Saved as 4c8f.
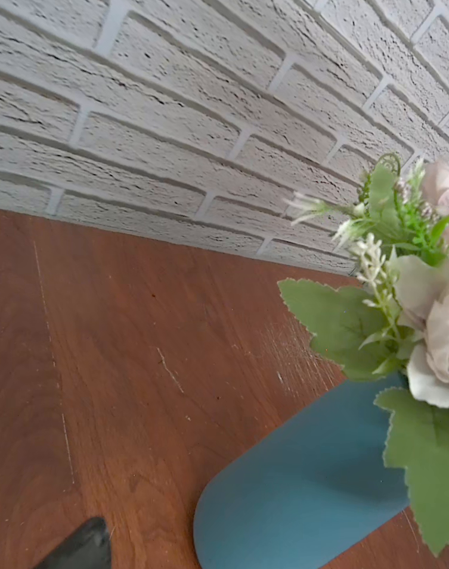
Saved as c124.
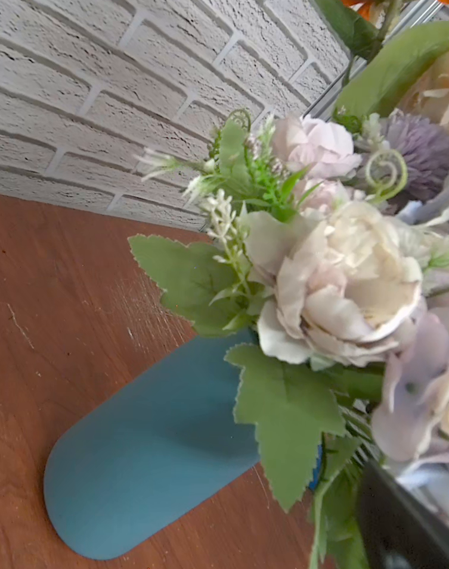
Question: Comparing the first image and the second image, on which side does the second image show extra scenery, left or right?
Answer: right

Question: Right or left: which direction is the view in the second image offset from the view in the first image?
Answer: right

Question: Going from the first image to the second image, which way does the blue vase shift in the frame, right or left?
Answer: left

